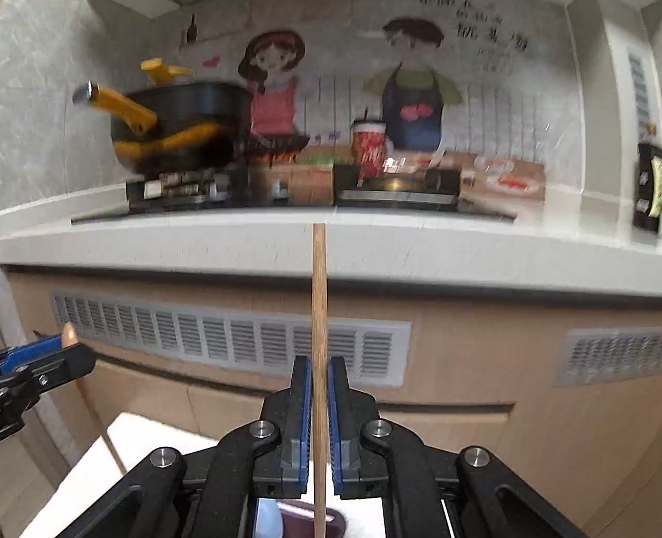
The range from the camera to point (203, 124) is 19 inches.
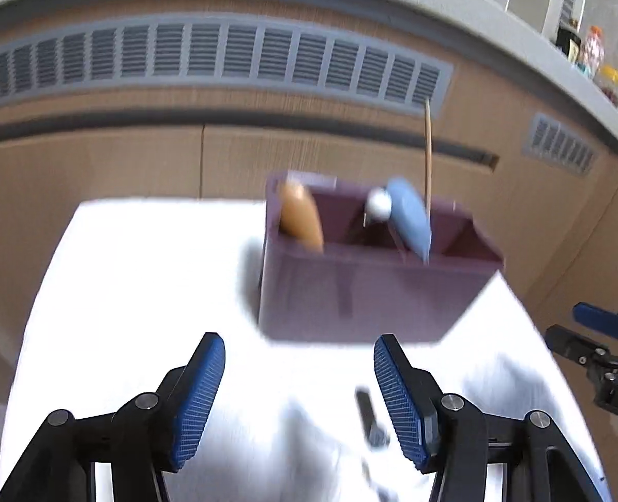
The range from the camera to point (241, 264) is 12 inches.
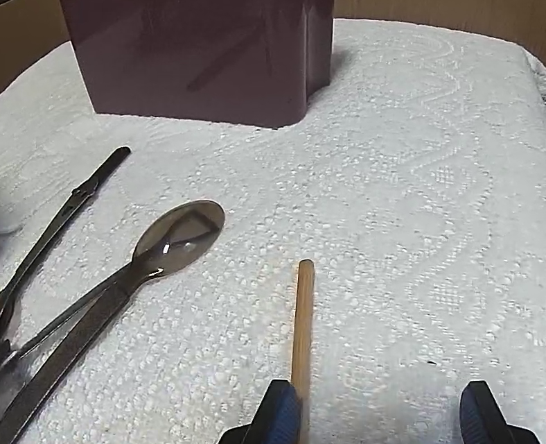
The range from the camera to point (395, 257) is 7 inches.
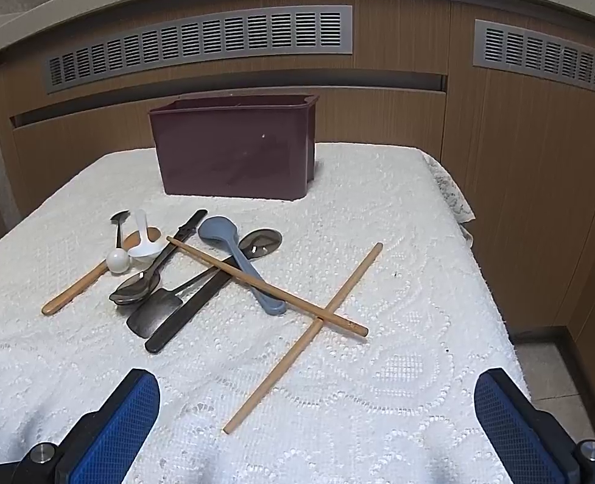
The range from the camera to point (374, 193) is 17 inches.
